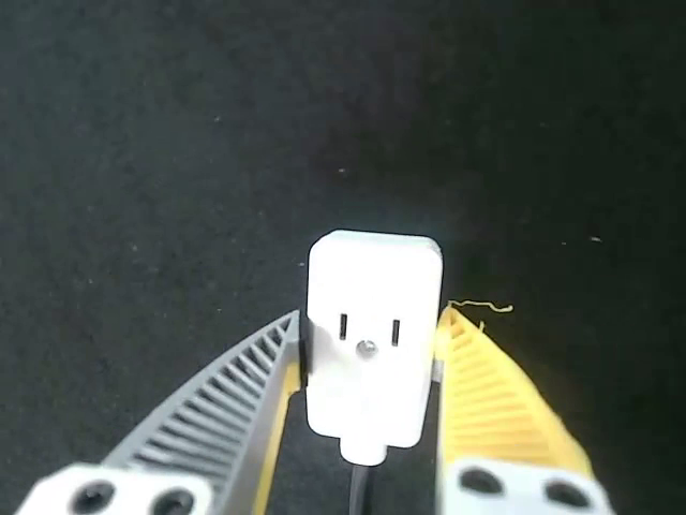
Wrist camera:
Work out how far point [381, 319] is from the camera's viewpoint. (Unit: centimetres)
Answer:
Point [381, 319] sits about 11.6 centimetres away.
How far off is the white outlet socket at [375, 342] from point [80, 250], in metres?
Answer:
My estimate is 0.104 metres.
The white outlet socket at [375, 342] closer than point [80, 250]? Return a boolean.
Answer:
True
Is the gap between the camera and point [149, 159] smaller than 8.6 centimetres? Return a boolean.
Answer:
False
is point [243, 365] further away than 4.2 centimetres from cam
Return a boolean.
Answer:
True
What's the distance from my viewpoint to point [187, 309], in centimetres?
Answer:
Estimated at 15.8 centimetres.
